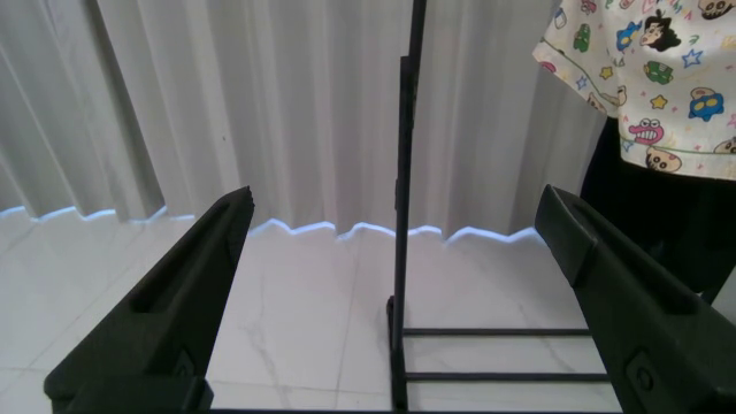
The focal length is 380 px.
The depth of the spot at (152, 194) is 1.50 m.
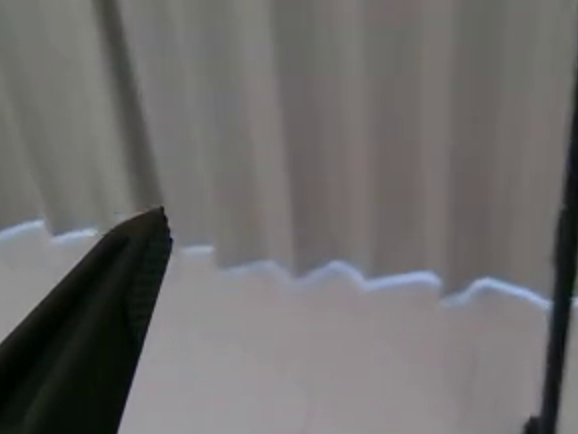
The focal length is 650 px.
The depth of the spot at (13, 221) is 1.87 m.
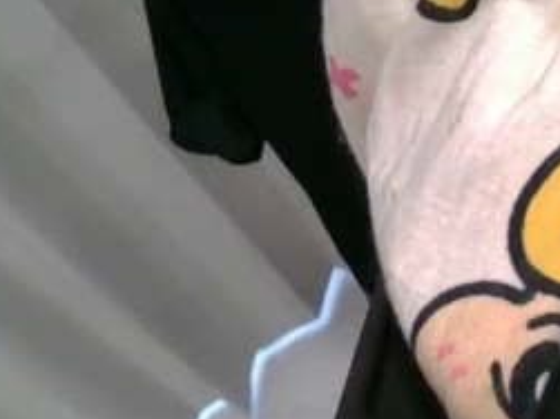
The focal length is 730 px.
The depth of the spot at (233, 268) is 1.42 m.
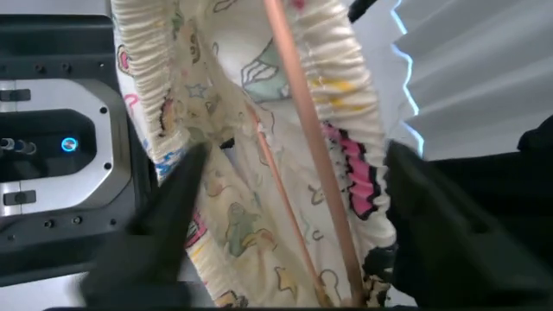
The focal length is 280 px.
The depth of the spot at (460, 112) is 1.12 m.
